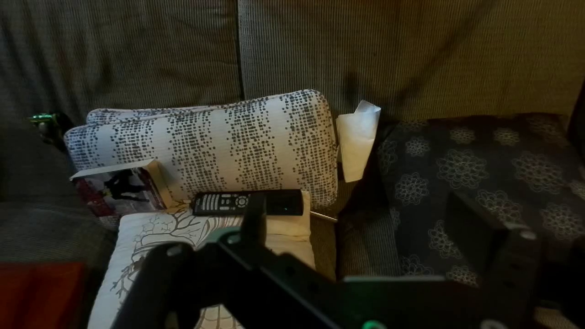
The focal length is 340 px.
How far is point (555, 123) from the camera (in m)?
0.792
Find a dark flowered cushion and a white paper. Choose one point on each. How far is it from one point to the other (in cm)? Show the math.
Dark flowered cushion: pixel (461, 169), depth ≈ 69.3 cm
White paper: pixel (358, 139), depth ≈ 78.7 cm
Difference in the image plane ≈ 20.7 cm
Depth difference = 78.7 − 69.3 = 9.4 cm
Total distance = √(difference in the image plane² + depth difference²) = √(20.7² + 9.4²) = 22.7 cm
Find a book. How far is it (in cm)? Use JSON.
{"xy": [121, 189], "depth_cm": 67.9}
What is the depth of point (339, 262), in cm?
81.3
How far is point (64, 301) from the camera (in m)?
0.673
